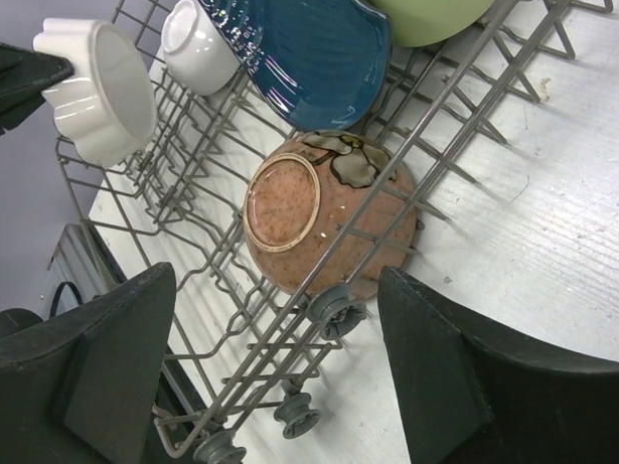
Where would you grab the light green mug, its right or left side, to pull it out toward the nearest side edge of the image?
=> Right
Does the light green mug fall inside the right half of the frame?
=> Yes
